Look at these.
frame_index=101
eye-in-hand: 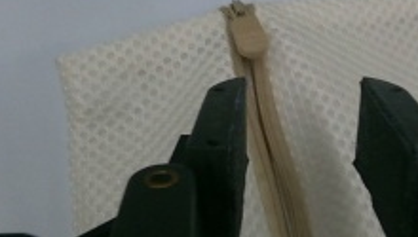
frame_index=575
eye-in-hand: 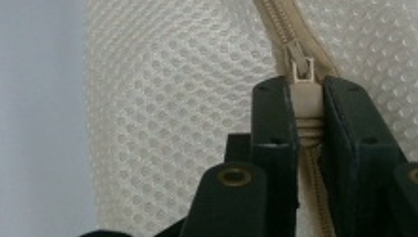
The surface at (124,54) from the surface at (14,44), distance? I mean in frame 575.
2.6 in.
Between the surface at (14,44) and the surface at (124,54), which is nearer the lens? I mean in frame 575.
The surface at (124,54).
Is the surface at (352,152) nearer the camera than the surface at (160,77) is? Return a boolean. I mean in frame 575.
True
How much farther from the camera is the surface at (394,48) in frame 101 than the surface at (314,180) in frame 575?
2.3 in.
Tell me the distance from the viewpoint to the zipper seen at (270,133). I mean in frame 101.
5.5 in.
